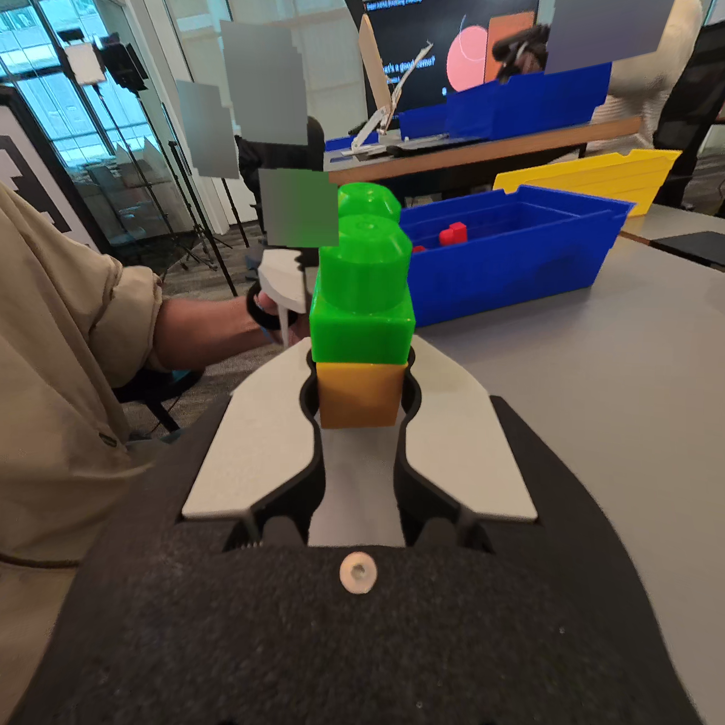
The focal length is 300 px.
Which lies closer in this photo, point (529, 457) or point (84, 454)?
point (529, 457)

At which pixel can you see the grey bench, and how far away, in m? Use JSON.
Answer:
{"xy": [588, 411], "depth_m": 0.257}

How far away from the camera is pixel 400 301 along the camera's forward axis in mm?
93

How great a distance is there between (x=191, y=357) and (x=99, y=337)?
0.094 metres

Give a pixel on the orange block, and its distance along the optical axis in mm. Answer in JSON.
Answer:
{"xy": [358, 395], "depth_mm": 111}

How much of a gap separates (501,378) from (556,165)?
0.574 metres

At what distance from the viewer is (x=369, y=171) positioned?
0.670 m

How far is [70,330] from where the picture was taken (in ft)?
1.024

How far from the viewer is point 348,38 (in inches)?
148.37

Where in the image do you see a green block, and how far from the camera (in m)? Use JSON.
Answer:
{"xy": [361, 310], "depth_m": 0.090}

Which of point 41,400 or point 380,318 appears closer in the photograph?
point 380,318

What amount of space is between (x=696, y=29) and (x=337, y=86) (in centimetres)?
441.5

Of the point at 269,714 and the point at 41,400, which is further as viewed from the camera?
the point at 41,400

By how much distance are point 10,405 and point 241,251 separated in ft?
12.644

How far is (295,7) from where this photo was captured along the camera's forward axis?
359.2 cm

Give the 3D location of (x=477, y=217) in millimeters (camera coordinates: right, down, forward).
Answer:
(199, -252, 527)

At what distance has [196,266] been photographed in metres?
3.400

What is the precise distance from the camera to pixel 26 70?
3.269 meters

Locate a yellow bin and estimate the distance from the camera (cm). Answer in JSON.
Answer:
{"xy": [588, 178], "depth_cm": 54.2}

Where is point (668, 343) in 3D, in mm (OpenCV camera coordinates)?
(308, -19, 307)

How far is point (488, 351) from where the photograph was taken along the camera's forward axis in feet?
1.111

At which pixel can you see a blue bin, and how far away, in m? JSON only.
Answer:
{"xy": [510, 267], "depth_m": 0.365}
